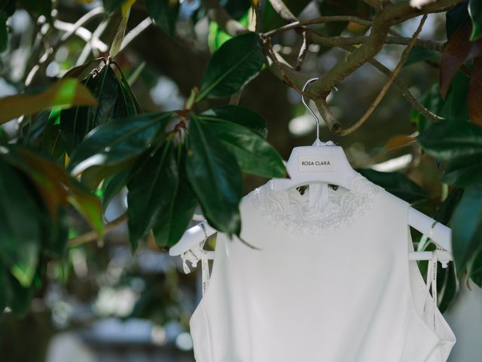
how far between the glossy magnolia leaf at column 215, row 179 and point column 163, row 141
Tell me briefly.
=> Roughly 0.13 m.
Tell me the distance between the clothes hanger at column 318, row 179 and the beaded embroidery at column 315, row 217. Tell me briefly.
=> roughly 0.07 m
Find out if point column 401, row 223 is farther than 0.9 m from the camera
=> Yes
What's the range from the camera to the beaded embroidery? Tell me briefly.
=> I'd estimate 1.70 m.
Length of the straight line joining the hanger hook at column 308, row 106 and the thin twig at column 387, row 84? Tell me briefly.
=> roughly 0.15 m
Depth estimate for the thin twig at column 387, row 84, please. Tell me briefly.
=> Depth: 1.58 m.
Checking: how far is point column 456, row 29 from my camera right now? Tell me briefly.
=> Its depth is about 1.62 m.
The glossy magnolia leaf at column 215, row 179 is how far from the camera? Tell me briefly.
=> About 1.34 m.
